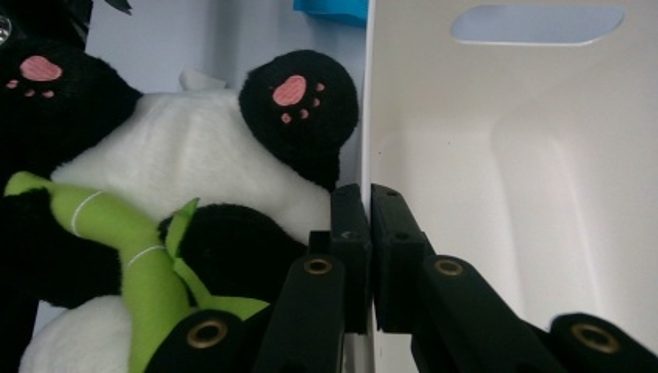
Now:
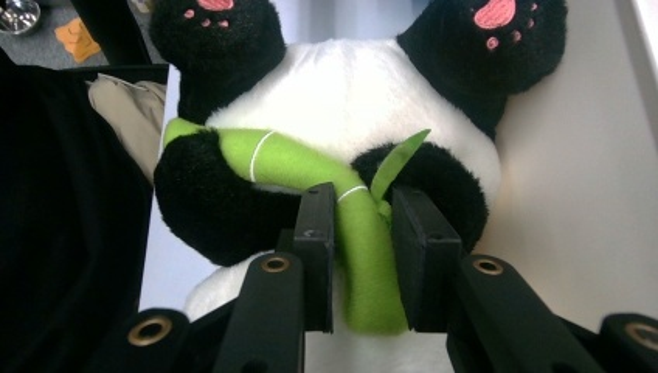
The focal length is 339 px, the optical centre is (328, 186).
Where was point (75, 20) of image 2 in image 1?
hidden
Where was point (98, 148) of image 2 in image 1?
hidden
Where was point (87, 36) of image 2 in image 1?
hidden
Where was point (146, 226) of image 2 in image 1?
hidden
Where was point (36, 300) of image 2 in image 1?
out of view
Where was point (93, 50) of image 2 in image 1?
hidden
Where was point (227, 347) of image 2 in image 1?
on the gripper
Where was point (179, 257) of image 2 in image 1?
hidden
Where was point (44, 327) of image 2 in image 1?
out of view
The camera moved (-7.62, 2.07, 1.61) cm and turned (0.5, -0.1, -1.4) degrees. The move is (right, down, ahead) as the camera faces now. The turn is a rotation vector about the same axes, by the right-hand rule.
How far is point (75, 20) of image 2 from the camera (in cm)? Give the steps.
Match in image 1: hidden, so can't triangulate
Depth ≈ 106.0 cm
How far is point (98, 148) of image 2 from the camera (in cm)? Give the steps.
Match in image 1: hidden, so can't triangulate
Depth ≈ 29.6 cm
